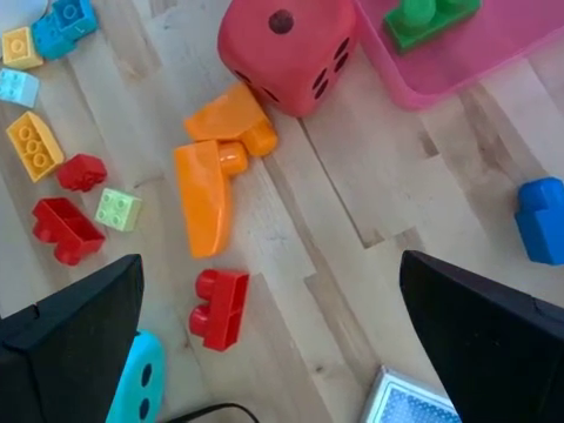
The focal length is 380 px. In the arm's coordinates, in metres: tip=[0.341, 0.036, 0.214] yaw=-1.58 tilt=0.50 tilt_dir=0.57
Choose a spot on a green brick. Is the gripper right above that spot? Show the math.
Green brick: at (120, 205)
Spot straight below the gripper: (335, 248)
Error right in the picture ≈ -0.188 m
Error up in the picture ≈ 0.037 m
Picture right, in the arm's axes = (cos(yaw), sin(yaw)) = (cos(-1.58), sin(-1.58)) = (-0.009, -1.000)
Picture up, in the arm's axes = (-sin(yaw), cos(yaw)) = (1.000, -0.009)
Move = error right · picture right + error up · picture up = -0.188 · (-0.009, -1.000) + 0.037 · (1.000, -0.009) = (0.039, 0.188) m
Target = tip + move = (0.341, 0.036) + (0.039, 0.188) = (0.380, 0.224) m
Distance to move = √(0.039² + 0.188²) = 0.192 m
Lined up (within 0.02 m)? 0.192 ≥ 0.02, so no
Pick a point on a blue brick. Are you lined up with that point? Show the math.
Blue brick: at (561, 240)
Spot straight below the gripper: (335, 248)
Error right in the picture ≈ 0.152 m
Error up in the picture ≈ 0.007 m
Picture right, in the arm's axes = (cos(yaw), sin(yaw)) = (cos(-1.58), sin(-1.58)) = (-0.009, -1.000)
Picture up, in the arm's axes = (-sin(yaw), cos(yaw)) = (1.000, -0.009)
Move = error right · picture right + error up · picture up = 0.152 · (-0.009, -1.000) + 0.007 · (1.000, -0.009) = (0.006, -0.152) m
Target = tip + move = (0.341, 0.036) + (0.006, -0.152) = (0.347, -0.116) m
Distance to move = √(0.006² + (-0.152)²) = 0.152 m
Lined up (within 0.02 m)? 0.152 ≥ 0.02, so no
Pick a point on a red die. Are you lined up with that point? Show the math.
Red die: at (287, 39)
Spot straight below the gripper: (335, 248)
Error right in the picture ≈ -0.024 m
Error up in the picture ≈ 0.144 m
Picture right, in the arm's axes = (cos(yaw), sin(yaw)) = (cos(-1.58), sin(-1.58)) = (-0.009, -1.000)
Picture up, in the arm's axes = (-sin(yaw), cos(yaw)) = (1.000, -0.009)
Move = error right · picture right + error up · picture up = -0.024 · (-0.009, -1.000) + 0.144 · (1.000, -0.009) = (0.144, 0.023) m
Target = tip + move = (0.341, 0.036) + (0.144, 0.023) = (0.485, 0.059) m
Distance to move = √(0.144² + 0.023²) = 0.146 m
Lined up (within 0.02 m)? 0.146 ≥ 0.02, so no
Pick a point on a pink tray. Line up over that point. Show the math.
Pink tray: at (511, 25)
Spot straight below the gripper: (335, 248)
Error right in the picture ≈ 0.138 m
Error up in the picture ≈ 0.175 m
Picture right, in the arm's axes = (cos(yaw), sin(yaw)) = (cos(-1.58), sin(-1.58)) = (-0.009, -1.000)
Picture up, in the arm's axes = (-sin(yaw), cos(yaw)) = (1.000, -0.009)
Move = error right · picture right + error up · picture up = 0.138 · (-0.009, -1.000) + 0.175 · (1.000, -0.009) = (0.174, -0.140) m
Target = tip + move = (0.341, 0.036) + (0.174, -0.140) = (0.515, -0.104) m
Distance to move = √(0.174² + (-0.140)²) = 0.223 m
Lined up already (within 0.02 m)? 0.223 ≥ 0.02, so no
